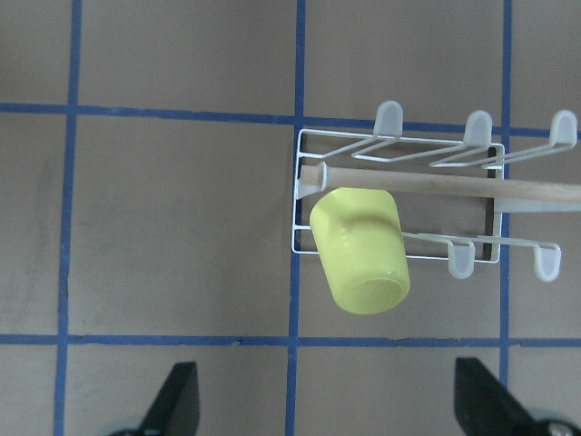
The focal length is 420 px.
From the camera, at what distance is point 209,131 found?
0.45 m

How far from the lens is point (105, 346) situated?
0.44 meters

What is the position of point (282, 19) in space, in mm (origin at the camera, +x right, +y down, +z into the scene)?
(-10, -214, 454)

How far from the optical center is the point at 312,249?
1.494 feet

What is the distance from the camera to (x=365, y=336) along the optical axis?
0.46m

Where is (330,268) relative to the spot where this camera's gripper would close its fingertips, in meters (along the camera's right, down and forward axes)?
(0.018, -0.019, 0.164)

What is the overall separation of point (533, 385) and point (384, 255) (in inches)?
12.24

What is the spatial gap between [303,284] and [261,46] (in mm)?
259

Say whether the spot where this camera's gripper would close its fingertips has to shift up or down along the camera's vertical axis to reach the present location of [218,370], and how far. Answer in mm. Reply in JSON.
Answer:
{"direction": "down", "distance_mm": 103}

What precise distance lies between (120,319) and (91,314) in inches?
1.17

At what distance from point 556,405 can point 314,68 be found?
1.532 ft

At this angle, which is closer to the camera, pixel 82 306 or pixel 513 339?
pixel 82 306

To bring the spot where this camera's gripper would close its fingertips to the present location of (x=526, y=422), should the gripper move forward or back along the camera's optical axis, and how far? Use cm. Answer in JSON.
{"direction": "back", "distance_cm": 5.2}

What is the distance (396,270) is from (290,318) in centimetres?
18.2

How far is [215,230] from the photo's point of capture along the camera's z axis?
0.45 metres

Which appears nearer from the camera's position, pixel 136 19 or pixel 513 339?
pixel 136 19

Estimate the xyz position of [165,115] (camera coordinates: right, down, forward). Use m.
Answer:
(-0.133, -0.107, 0.444)

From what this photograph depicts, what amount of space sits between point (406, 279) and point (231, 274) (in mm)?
204

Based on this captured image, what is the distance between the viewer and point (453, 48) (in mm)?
469

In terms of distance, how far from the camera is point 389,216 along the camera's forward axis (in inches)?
13.14

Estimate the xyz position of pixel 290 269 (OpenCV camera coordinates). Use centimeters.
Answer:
(-0.3, 5.5, 45.4)

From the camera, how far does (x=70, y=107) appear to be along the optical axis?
436 mm

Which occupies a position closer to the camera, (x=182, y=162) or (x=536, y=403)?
(x=182, y=162)

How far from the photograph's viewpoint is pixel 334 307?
458 millimetres

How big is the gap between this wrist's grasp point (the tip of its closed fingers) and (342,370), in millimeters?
320
